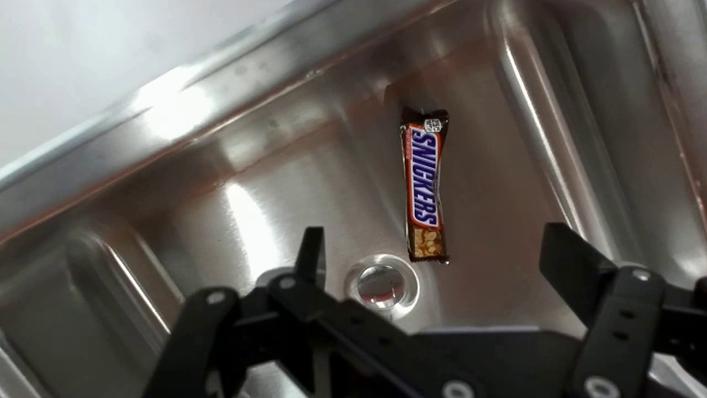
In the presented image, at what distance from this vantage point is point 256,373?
0.389m

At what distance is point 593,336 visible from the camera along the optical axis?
0.087 m

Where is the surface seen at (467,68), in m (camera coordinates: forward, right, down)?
(0.307, 0.084, -0.100)

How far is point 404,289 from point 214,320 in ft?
0.906

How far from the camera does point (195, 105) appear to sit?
0.214m

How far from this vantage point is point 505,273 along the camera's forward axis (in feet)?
1.152

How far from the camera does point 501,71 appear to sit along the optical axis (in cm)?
30.6

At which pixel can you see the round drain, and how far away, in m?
[381, 286], 0.360 m

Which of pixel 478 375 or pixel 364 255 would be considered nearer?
pixel 478 375

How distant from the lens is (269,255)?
1.171 ft

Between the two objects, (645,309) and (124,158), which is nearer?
(645,309)

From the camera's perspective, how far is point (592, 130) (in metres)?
0.286

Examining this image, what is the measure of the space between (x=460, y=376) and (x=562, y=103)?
27.3 cm

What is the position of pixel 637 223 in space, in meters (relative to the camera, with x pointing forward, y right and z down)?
(0.298, 0.207, 0.016)

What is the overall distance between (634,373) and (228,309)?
0.290 feet

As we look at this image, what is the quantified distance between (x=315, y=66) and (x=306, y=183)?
0.140 metres

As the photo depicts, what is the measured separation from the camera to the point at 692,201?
24.7 centimetres
